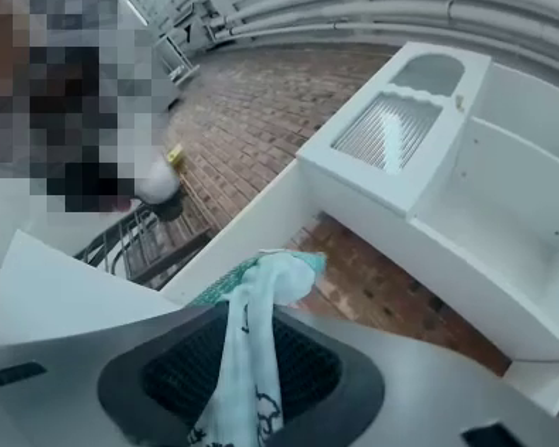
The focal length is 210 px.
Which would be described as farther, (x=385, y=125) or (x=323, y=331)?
(x=385, y=125)

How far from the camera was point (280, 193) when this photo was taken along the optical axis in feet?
1.818

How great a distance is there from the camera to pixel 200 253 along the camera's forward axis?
50.8 cm

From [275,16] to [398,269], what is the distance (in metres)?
2.244

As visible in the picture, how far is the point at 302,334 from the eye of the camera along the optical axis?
0.085 meters

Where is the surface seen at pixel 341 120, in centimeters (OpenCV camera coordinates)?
(16.7, -26.1, 51.2)

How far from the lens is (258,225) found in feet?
1.874

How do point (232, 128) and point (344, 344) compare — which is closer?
point (344, 344)

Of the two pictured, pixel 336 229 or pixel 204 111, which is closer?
pixel 336 229

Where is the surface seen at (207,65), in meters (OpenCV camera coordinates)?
(-0.962, -2.219, 2.405)

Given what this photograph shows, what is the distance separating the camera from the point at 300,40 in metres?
1.582

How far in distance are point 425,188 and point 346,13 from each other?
1540 millimetres

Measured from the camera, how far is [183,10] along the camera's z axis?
2.327 m

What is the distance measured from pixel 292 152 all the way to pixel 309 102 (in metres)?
0.390

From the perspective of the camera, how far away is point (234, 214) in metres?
0.952

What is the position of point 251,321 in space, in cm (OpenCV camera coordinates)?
(-1.3, 5.0, 10.3)

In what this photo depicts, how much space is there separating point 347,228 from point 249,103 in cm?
116.3

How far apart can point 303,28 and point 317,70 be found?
0.579 meters

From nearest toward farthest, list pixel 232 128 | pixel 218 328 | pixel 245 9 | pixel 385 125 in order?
pixel 218 328 → pixel 385 125 → pixel 232 128 → pixel 245 9

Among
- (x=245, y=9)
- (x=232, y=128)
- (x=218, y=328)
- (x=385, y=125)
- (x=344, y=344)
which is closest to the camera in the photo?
(x=344, y=344)

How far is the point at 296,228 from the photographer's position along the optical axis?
2.292 ft

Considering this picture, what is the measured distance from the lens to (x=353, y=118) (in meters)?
0.503

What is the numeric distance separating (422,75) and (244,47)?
262.5 cm
